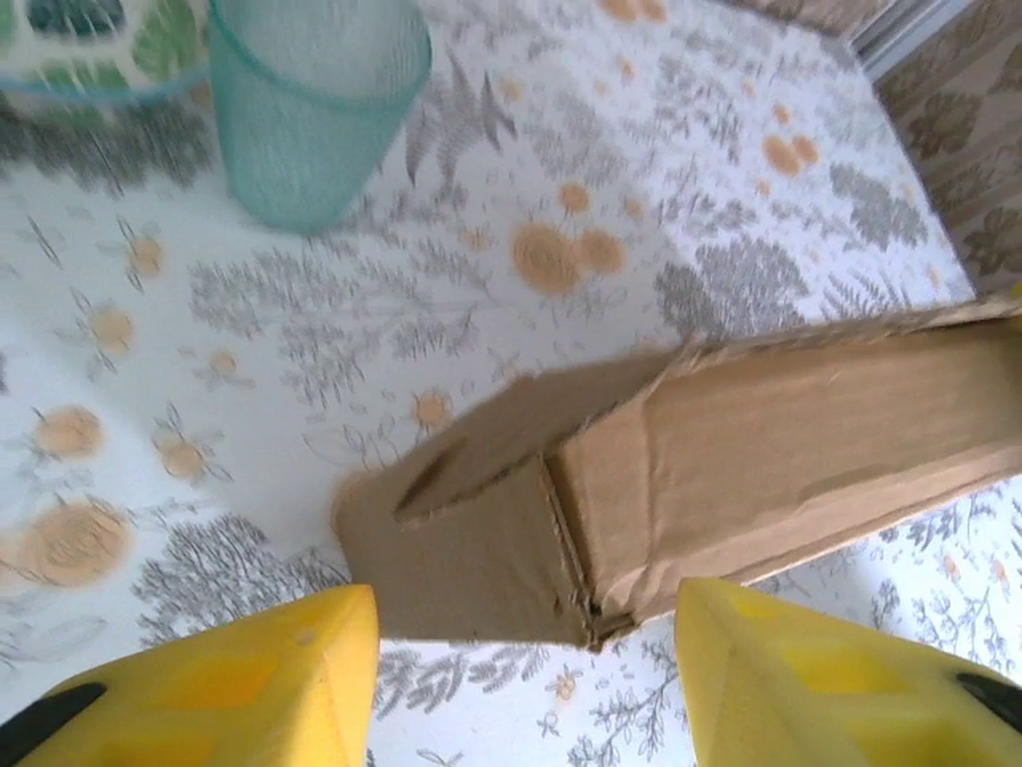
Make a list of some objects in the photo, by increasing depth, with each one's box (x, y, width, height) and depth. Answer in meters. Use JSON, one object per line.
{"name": "brown cardboard box", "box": [334, 297, 688, 352], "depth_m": 0.119}
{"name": "teal plastic cup", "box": [209, 0, 222, 233], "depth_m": 0.202}
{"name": "green patterned plate", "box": [0, 0, 208, 123], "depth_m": 0.261}

